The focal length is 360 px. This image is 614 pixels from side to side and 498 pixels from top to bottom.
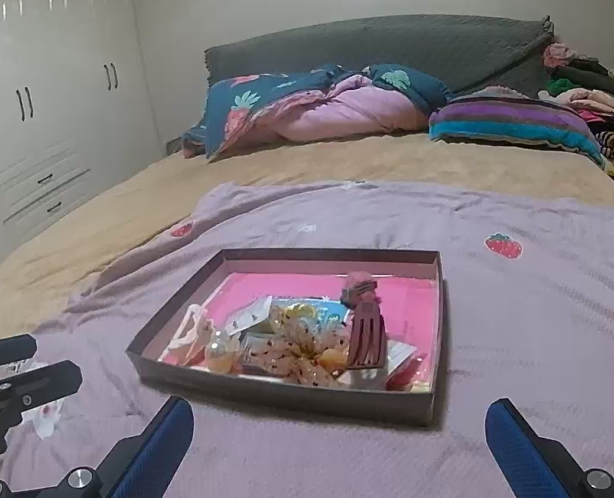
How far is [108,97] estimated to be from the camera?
2.300 metres

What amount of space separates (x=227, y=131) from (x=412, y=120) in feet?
2.390

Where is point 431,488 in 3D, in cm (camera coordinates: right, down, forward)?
(8.4, 16.2, 19.8)

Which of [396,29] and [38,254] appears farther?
[396,29]

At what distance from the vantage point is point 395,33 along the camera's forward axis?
179.4 cm

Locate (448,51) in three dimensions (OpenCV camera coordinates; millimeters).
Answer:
(750, -1144, 1708)

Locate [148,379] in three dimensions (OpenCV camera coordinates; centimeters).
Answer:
(-17.1, 13.2, 34.0)

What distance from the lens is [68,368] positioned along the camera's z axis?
0.155 m

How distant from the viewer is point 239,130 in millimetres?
1380

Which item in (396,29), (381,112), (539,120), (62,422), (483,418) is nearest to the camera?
(483,418)

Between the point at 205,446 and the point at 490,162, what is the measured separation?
0.950 m

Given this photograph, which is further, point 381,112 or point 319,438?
point 381,112

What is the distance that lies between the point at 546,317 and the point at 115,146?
2.874 meters

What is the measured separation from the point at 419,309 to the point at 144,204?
0.960 m

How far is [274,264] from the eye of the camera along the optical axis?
0.500 metres

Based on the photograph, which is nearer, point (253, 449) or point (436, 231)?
point (253, 449)

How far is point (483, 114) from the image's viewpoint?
107.1 cm

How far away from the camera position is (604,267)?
37.5 cm

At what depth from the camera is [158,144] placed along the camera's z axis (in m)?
2.859

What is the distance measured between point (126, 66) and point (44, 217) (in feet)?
4.434

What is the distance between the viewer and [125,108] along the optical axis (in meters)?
2.483

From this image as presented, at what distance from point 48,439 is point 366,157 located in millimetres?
1025

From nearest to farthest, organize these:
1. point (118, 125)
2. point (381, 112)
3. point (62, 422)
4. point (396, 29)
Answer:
point (62, 422) → point (381, 112) → point (396, 29) → point (118, 125)
